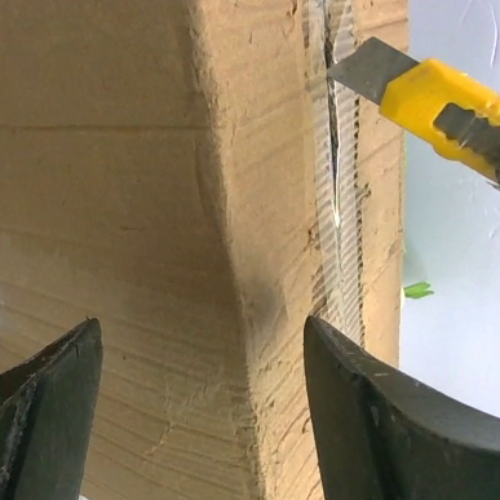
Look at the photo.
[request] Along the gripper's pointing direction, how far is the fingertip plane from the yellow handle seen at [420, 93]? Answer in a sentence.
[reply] The axial distance from the jaws to the yellow handle seen at [420, 93] is 2.3 in.
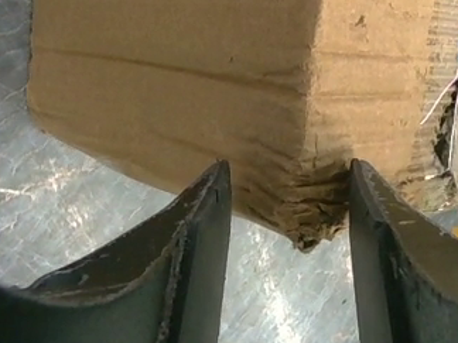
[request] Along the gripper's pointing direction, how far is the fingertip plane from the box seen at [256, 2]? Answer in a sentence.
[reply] The axial distance from the jaws to the box seen at [256, 2] is 1.2 in.
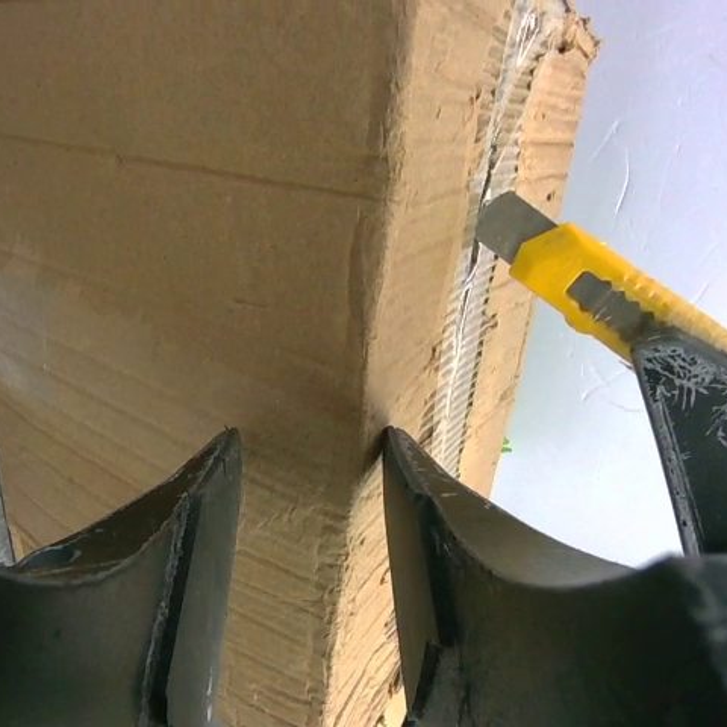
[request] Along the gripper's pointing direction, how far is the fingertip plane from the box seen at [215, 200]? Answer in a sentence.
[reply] The axial distance from the jaws to the box seen at [215, 200] is 1.2 in.
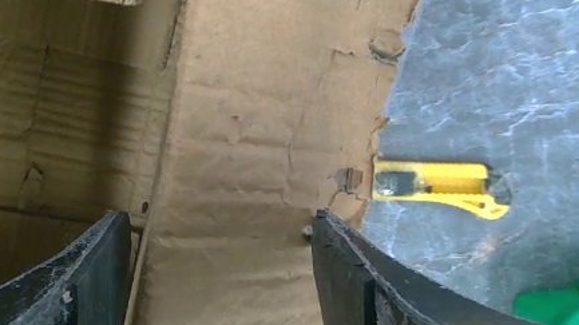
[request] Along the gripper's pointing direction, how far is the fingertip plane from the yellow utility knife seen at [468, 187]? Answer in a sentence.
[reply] The axial distance from the jaws to the yellow utility knife seen at [468, 187] is 4.1 in.
